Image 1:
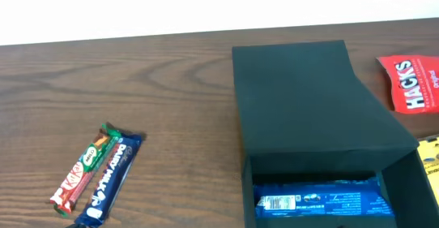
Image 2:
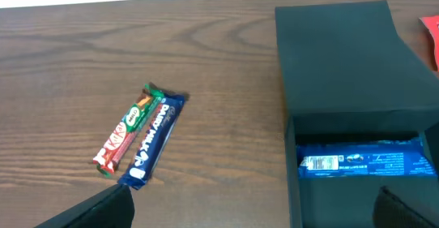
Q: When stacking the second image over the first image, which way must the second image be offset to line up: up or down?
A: down
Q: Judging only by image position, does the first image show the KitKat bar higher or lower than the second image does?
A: lower
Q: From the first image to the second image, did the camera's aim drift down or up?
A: down
